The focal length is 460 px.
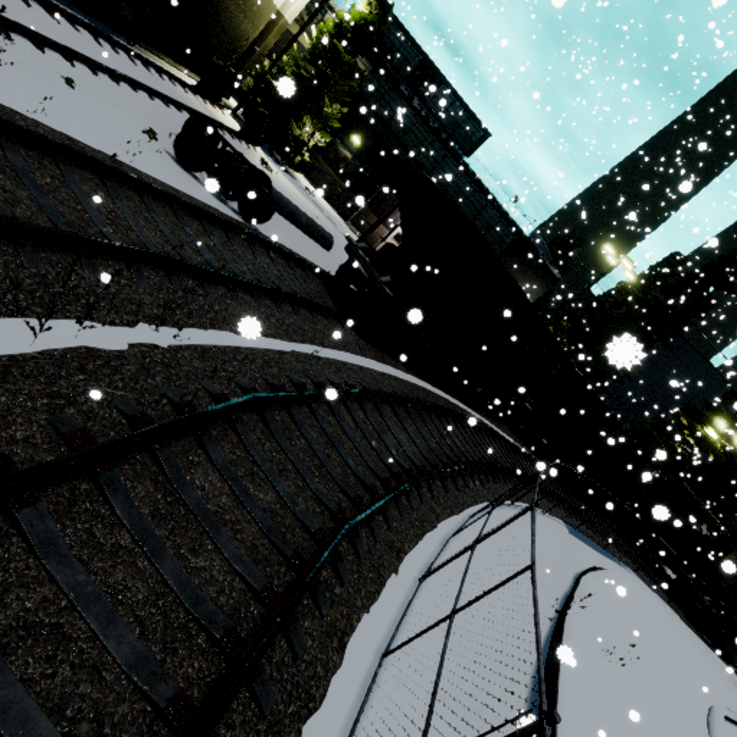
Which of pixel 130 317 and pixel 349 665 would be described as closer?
pixel 349 665

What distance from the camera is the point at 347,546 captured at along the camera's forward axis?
5988 mm

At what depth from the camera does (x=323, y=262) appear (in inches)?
655

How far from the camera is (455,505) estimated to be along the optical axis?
10381 mm

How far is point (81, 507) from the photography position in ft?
11.8

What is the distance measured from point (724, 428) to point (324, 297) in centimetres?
3327

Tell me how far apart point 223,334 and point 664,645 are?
64.5 ft

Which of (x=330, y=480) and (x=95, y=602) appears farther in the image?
(x=330, y=480)

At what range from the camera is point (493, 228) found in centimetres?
2898

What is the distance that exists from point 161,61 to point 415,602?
21.8m

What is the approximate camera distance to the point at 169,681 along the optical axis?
3.18 metres

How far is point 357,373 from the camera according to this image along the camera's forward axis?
36.4ft

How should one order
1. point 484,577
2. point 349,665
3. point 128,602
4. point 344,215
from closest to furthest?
1. point 128,602
2. point 349,665
3. point 484,577
4. point 344,215

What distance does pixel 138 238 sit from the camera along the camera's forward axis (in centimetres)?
711

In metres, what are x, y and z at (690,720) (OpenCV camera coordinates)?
(8.94, 9.79, 13.08)

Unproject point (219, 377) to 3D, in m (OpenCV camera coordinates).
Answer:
(-2.05, 0.12, 6.28)

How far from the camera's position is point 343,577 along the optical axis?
5447mm

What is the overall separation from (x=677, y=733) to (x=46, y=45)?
69.0ft

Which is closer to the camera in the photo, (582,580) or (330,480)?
(330,480)

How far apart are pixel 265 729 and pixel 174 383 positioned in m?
3.55

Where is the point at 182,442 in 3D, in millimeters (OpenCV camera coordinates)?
(-1999, 790, 4910)

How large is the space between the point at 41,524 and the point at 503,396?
19675mm

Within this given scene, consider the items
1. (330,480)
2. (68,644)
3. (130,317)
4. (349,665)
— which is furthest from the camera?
(330,480)
